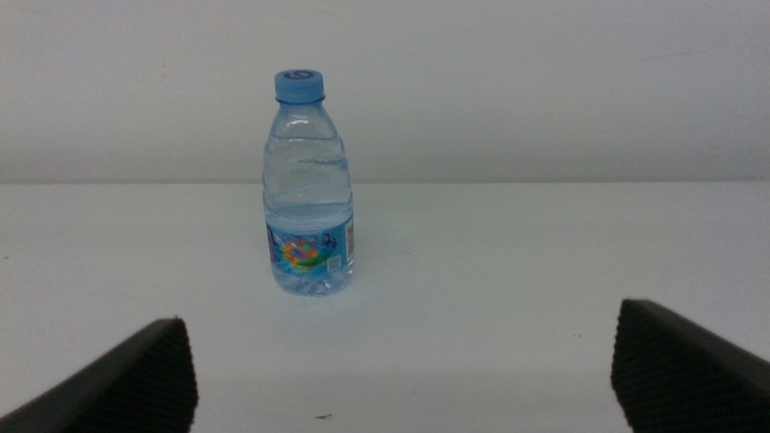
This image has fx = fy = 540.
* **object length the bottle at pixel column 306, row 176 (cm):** 16
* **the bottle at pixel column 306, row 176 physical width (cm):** 6
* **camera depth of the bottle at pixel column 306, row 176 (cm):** 36
